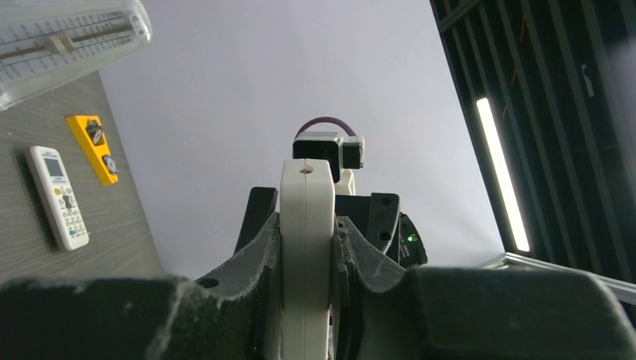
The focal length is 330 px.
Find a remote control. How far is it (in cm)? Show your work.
Position in the image: (47, 169)
Opposite edges: (39, 146), (76, 248)
Size in pixels = √((76 − 39)² + (248 − 146)²) = 109 px
Real size ≈ 13.0 cm
Distance from the camera = focal length × real size ÷ size in pixels = 330 × 13.0 ÷ 109 = 39.4 cm
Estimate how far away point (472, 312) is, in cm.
3.3
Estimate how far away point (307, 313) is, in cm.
12.4
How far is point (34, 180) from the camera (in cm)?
39.0
